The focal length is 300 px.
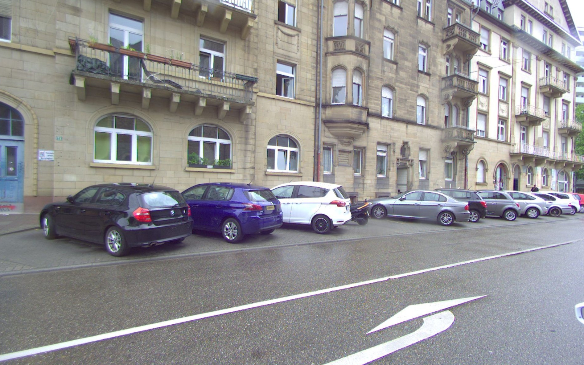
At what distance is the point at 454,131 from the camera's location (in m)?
22.1

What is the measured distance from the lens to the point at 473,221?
13.9 m

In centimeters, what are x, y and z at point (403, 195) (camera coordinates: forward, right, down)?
(1333, 491, 56)

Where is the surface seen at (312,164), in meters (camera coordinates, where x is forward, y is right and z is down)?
(16.63, 1.10, -0.97)

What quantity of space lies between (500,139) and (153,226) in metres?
30.5

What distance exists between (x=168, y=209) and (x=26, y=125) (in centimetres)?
785

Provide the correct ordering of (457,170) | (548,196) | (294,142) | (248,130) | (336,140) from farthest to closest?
(457,170) → (548,196) → (336,140) → (294,142) → (248,130)

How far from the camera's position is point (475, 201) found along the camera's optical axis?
12561mm

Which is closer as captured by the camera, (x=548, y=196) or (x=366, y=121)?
(x=366, y=121)

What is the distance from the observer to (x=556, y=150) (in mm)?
34492

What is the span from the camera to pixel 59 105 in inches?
417

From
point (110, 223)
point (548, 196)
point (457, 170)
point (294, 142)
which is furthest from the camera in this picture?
point (457, 170)

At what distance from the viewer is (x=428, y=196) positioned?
518 inches

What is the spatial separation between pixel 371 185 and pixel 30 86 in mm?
16676

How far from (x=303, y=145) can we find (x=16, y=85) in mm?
11621

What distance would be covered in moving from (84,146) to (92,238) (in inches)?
234

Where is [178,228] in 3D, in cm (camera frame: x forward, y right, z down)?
(682, -254, 99)

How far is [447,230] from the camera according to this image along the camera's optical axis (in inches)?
435

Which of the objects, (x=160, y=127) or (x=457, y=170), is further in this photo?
(x=457, y=170)

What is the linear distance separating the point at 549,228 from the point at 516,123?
2231 centimetres

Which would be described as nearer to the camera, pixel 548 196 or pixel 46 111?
pixel 46 111

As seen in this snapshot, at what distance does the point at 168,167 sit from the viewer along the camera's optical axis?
12.4 metres

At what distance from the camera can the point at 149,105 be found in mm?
12062
